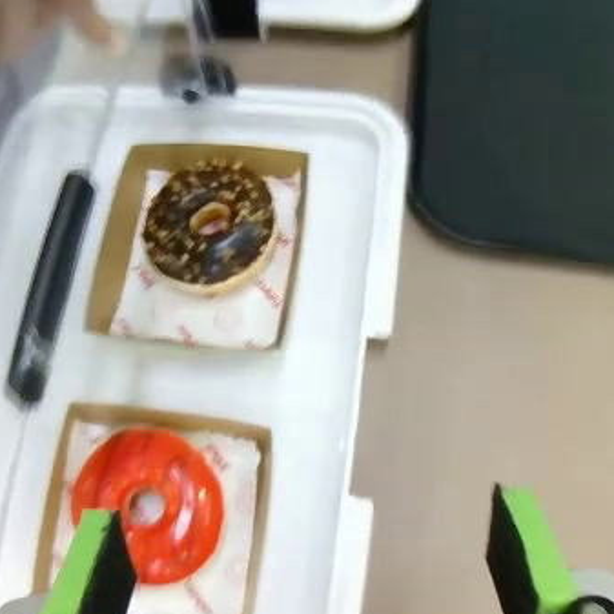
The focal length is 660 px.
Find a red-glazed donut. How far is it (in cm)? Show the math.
Location: (144, 470)
Edge pixels: (95, 450), (211, 553)
Span in the image = √((211 - 95)² + (553 - 450)²) = 155 px
Physical span ≈ 9.3 cm
Distance from the camera = focal length × physical span / span in the image = 660 × 9.3 / 155 = 39.6 cm
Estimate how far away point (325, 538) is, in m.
0.387
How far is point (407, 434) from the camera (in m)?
0.408
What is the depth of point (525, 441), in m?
0.399
